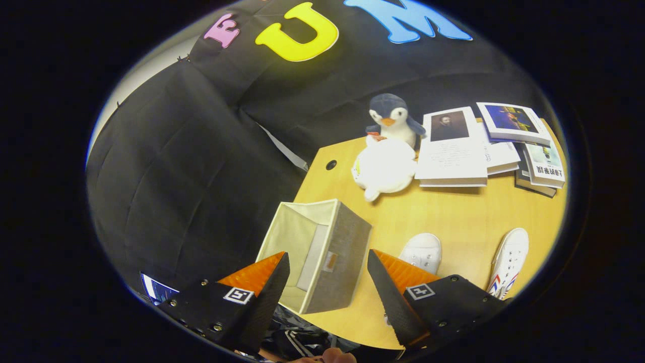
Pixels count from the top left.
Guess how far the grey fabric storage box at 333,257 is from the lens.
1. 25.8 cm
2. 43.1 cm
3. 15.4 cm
1. 25.8 cm

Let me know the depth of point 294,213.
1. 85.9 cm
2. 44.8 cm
2. 44.8 cm

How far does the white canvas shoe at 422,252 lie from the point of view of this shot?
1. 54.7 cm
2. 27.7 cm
2. 27.7 cm

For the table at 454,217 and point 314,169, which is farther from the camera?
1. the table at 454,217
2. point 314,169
2. point 314,169

